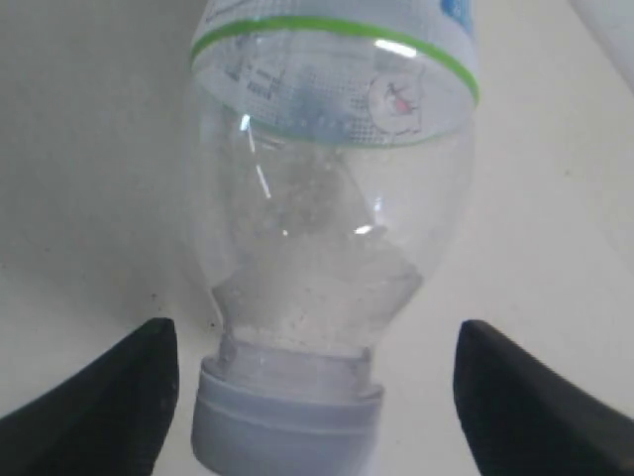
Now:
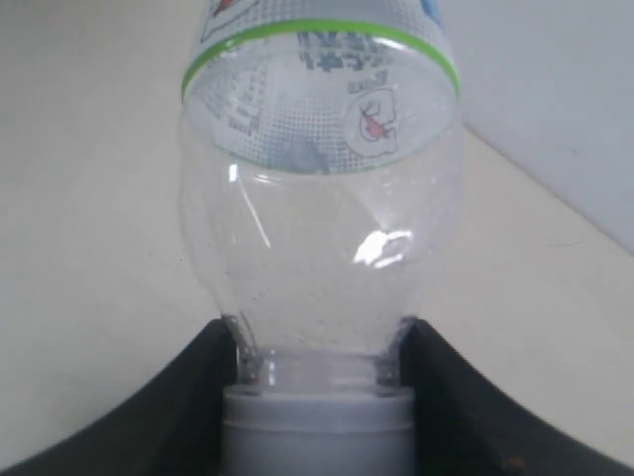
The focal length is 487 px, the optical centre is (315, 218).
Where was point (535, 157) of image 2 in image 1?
out of view
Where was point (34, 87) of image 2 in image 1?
out of view
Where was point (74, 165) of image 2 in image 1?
[58, 80]
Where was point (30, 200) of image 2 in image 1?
out of view
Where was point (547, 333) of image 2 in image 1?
out of view
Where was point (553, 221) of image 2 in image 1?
out of view
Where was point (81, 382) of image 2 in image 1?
out of view
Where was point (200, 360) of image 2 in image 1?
on the gripper
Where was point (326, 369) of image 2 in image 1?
moved
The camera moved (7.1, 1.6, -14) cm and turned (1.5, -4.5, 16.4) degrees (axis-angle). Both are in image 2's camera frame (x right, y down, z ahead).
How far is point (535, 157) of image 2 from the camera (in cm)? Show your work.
Match in image 1: out of view, so can't triangulate
Estimated depth ~ 30.3 cm
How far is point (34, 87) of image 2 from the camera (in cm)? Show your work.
Match in image 1: out of view, so can't triangulate
Estimated depth ~ 28.9 cm
